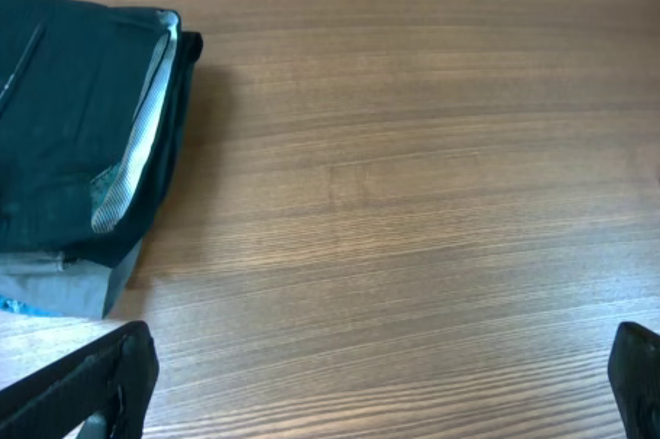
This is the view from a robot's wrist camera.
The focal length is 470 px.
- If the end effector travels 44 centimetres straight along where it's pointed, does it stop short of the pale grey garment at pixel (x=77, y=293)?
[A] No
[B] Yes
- [A] No
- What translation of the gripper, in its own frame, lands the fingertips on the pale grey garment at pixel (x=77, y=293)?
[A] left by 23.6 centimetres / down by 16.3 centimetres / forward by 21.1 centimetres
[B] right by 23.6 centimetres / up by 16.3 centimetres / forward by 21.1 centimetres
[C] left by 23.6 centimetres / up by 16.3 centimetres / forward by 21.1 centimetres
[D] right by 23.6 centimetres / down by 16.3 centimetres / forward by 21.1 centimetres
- [A] left by 23.6 centimetres / down by 16.3 centimetres / forward by 21.1 centimetres
